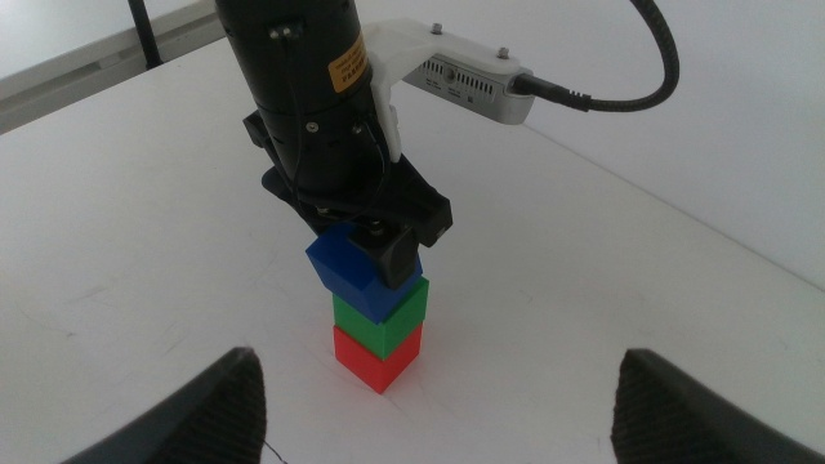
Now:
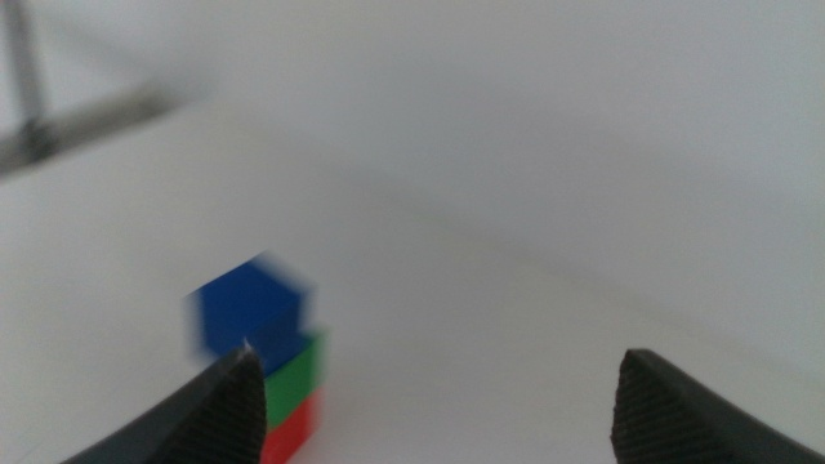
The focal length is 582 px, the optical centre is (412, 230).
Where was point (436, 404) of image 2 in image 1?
[532, 352]
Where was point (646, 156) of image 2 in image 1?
[793, 110]
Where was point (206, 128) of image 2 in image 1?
hidden
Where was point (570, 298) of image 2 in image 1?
[681, 251]
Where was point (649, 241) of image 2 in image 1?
[779, 200]
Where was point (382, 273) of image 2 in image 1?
[486, 212]
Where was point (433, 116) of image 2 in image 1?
[553, 43]
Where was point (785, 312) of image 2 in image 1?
out of view
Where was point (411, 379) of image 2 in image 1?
[509, 325]
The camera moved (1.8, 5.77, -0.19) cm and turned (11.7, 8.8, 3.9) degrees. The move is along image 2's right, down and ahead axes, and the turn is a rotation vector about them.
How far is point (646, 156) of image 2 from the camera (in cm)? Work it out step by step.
Match in image 1: (793, 110)
Lens distortion: small
Corrected for the turn = (793, 110) rotated by (-11.7, -8.8, -3.9) degrees = (665, 215)
Parallax in y = 215 - 156 = 59 px
Pixels from centre = 215 - 230 = -15 px
Depth = (focal length * move down - pixels from centre * move ahead) / parallax = (582 * 5.77 - (-15) * (-0.19)) / 59 = (3358.14 - 2.85) / 59 = 3355.29 / 59 = 56.9 cm
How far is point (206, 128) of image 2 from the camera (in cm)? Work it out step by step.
Match in image 1: hidden, so can't triangulate
Depth by eye ≈ 78.6 cm
